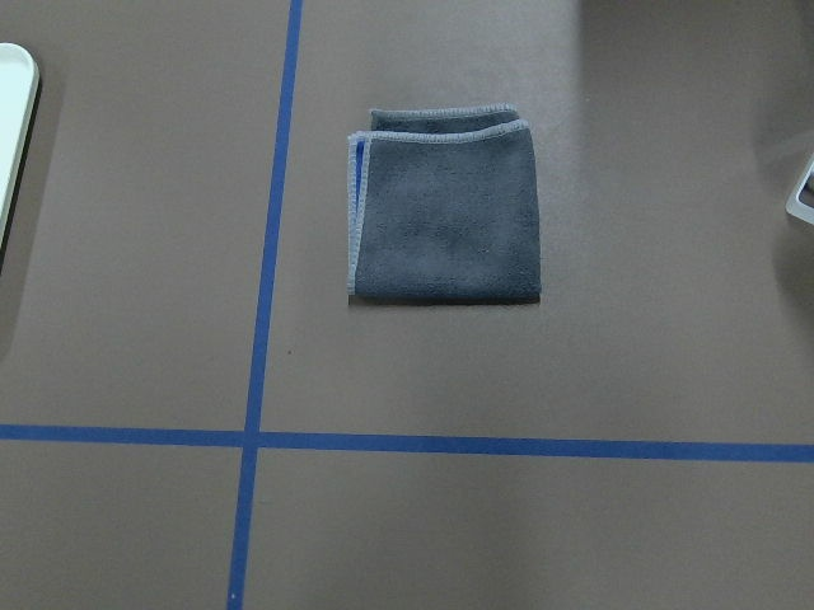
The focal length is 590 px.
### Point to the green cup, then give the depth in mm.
I don't see any green cup in this image.

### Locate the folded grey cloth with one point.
(445, 210)

